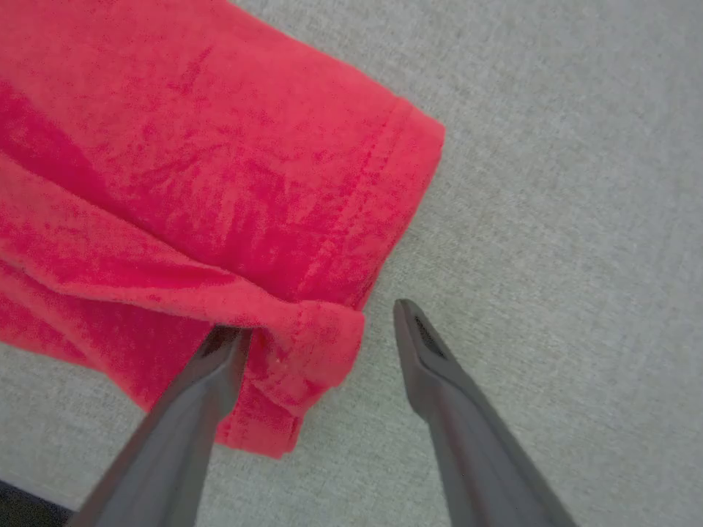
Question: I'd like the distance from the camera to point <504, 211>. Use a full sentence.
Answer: The distance between the camera and point <504, 211> comes out to 13.7cm.

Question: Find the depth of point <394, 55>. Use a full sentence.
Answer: From the viewpoint of this photo, point <394, 55> is 13.0cm away.

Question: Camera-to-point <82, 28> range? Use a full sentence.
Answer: The distance between the camera and point <82, 28> comes out to 10.6cm.

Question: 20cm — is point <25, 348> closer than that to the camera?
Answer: yes

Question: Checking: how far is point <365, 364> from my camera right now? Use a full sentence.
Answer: Measured from the camera, point <365, 364> is 12.1cm away.

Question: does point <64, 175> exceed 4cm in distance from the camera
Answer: yes

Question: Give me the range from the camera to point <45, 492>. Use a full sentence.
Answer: From where the picture was taken, point <45, 492> is about 10.2cm away.

